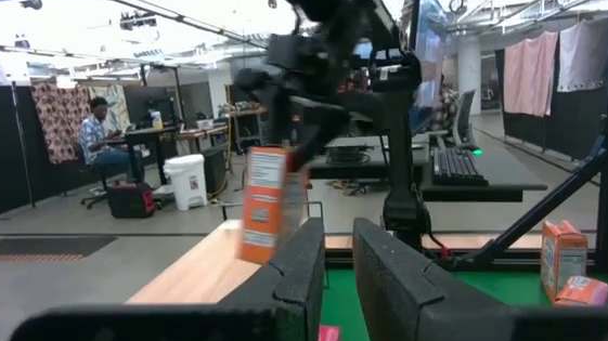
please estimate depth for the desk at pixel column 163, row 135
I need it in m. ~4.165 m.
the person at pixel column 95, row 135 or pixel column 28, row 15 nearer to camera The person at pixel column 95, row 135.
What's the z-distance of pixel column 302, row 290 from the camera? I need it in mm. ~63 mm.
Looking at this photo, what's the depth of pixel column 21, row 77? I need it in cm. ~484.4 cm.
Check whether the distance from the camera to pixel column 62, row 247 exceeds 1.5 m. Yes.
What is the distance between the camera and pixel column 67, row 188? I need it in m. ~5.224 m.
